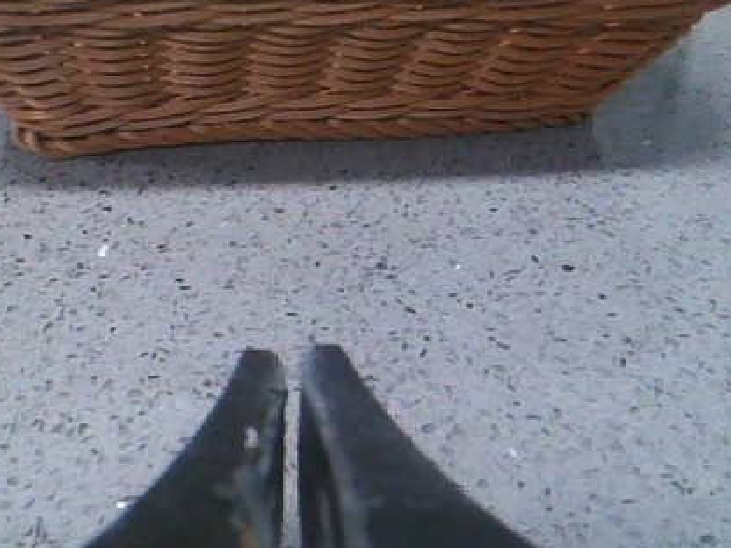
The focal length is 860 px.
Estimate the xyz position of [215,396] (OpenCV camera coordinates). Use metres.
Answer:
(-0.031, 0.025, 0.178)

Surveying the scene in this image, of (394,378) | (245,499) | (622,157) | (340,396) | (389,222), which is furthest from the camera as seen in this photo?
(622,157)

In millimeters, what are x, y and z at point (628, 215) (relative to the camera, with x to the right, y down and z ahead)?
(69, -16, 237)

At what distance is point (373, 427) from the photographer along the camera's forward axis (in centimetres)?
9.2

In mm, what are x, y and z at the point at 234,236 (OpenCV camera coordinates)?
(-33, -10, 219)

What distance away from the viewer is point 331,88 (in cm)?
23.4

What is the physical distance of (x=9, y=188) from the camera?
0.229m

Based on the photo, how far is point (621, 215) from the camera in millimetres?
237

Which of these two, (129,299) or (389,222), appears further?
(389,222)

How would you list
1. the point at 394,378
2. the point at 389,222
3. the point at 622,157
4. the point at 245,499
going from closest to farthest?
1. the point at 245,499
2. the point at 394,378
3. the point at 389,222
4. the point at 622,157

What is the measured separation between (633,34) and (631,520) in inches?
4.89

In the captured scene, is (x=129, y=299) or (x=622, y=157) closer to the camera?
(x=129, y=299)

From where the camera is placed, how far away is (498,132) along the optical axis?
0.266 metres

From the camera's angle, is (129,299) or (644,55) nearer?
(129,299)

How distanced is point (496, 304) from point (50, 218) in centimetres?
11.5

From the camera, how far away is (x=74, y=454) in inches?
6.45

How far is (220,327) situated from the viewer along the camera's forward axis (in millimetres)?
193

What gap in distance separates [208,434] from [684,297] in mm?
154

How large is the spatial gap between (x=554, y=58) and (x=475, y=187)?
1.57 inches

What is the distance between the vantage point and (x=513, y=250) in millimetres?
222

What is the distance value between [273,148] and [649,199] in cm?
10.5

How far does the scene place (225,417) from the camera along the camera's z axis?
0.091 metres

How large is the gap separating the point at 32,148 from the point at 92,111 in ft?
0.083
